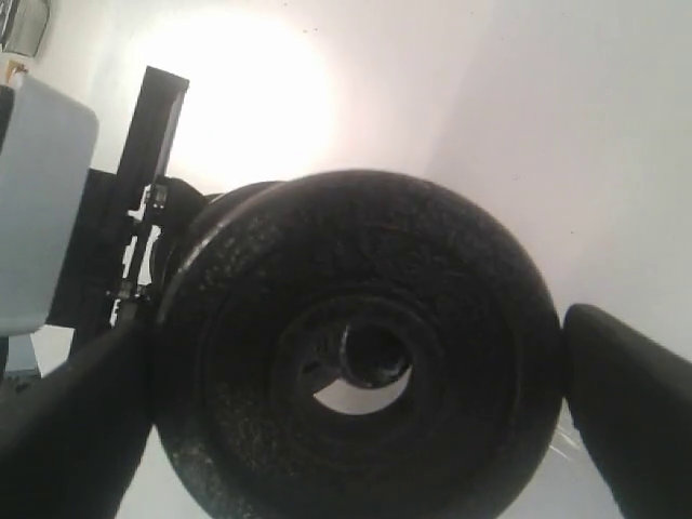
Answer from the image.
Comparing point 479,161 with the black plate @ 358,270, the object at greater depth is point 479,161.
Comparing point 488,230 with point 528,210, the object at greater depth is point 528,210.
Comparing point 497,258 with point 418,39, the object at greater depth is point 418,39.
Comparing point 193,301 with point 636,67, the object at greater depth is point 636,67.
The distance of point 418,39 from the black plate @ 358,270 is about 27.5 cm.
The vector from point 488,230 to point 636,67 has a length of 18.1 cm.
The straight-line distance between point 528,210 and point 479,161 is 4.1 cm.
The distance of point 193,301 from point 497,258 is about 5.4 cm.
